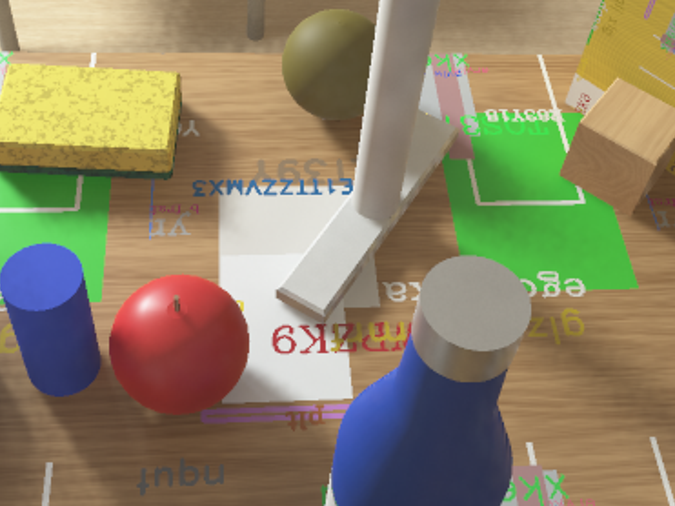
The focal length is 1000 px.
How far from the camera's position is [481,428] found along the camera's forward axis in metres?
0.302

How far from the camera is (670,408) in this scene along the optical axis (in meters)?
0.518

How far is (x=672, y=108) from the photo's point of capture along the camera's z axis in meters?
0.576

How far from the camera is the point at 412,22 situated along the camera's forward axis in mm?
440

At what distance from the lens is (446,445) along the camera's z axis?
30.2 cm

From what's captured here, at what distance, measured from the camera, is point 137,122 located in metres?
0.569

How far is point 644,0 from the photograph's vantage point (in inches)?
21.64

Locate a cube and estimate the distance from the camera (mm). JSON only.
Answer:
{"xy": [623, 146], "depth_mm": 557}

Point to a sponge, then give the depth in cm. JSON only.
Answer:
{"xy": [86, 122], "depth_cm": 56.6}

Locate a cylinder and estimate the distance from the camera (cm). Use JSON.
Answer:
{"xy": [51, 317], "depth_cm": 43.9}

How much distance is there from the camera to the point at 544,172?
605 mm
